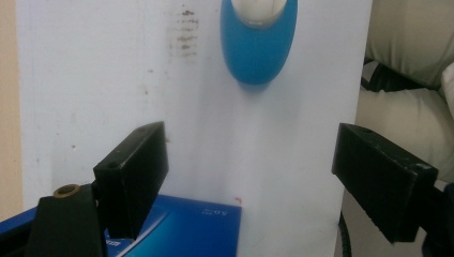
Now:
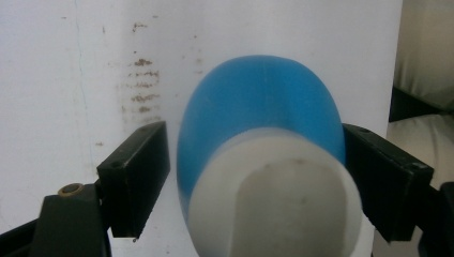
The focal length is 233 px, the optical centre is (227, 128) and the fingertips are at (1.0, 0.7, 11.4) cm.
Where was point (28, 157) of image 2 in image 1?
[99, 78]
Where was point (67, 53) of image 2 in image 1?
[137, 4]
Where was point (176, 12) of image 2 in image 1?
out of view
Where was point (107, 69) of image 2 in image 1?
[162, 16]
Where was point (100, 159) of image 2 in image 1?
[149, 82]
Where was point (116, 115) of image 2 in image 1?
[164, 50]
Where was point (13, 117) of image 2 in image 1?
[93, 48]
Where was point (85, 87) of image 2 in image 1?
[145, 29]
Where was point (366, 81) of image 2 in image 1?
[347, 33]
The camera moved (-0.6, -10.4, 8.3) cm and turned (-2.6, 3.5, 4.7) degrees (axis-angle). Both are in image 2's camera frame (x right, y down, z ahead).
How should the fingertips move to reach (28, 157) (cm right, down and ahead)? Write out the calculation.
In image 1: (99, 78)
Lens distortion: small
With the camera's turn undone = (99, 78) rotated by (2.6, -3.5, -4.7) degrees = (74, 77)
Disparity in y = 77 − 157 = -80 px
Pixels from centre = 77 − 128 = -51 px
Depth = (focal length × move down − pixels from centre × move ahead) ÷ disparity = (233 × (-10.4) − (-51) × 8.3) ÷ (-80) = (-2423.2 − (-423.3)) ÷ (-80) = -1999.9 ÷ (-80) = 25.0 cm
Right of the camera ≈ -21.6 cm
Down from the camera ≈ 3.2 cm
Offset = (right, down, depth) − fingertips = (-21.6, 3.2, 25.0) − (1.0, 0.7, 11.4) = (-22.6, 2.5, 13.6) cm
Would closing now pinch that exact spot? no
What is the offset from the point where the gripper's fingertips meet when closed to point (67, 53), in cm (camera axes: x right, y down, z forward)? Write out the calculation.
In image 1: (137, 4)
Lens distortion: small
With the camera's turn undone = (137, 4) rotated by (2.6, -3.5, -4.7) degrees = (107, -5)
Disparity in y = -5 − 53 = -58 px
Pixels from centre = -5 − 128 = -133 px
Depth = (focal length × move down − pixels from centre × move ahead) ÷ disparity = (233 × (-10.4) − (-133) × 8.3) ÷ (-58) = (-2423.2 − (-1103.9)) ÷ (-58) = -1319.3 ÷ (-58) = 22.7 cm
Right of the camera ≈ -15.7 cm
Down from the camera ≈ -7.5 cm
Offset = (right, down, depth) − fingertips = (-15.7, -7.5, 22.7) − (1.0, 0.7, 11.4) = (-16.7, -8.2, 11.3) cm
Would closing now pinch that exact spot? no
